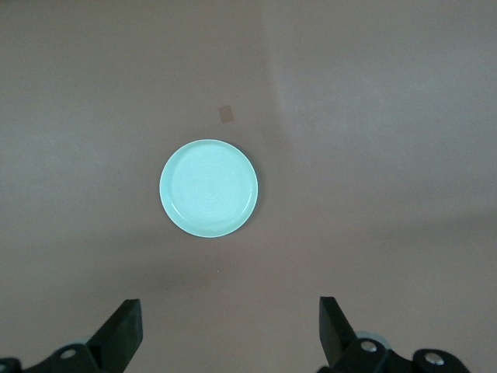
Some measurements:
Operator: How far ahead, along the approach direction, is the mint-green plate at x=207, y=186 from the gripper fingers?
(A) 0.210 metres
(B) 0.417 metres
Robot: (B)
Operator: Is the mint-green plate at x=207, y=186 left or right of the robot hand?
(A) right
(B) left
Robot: (B)
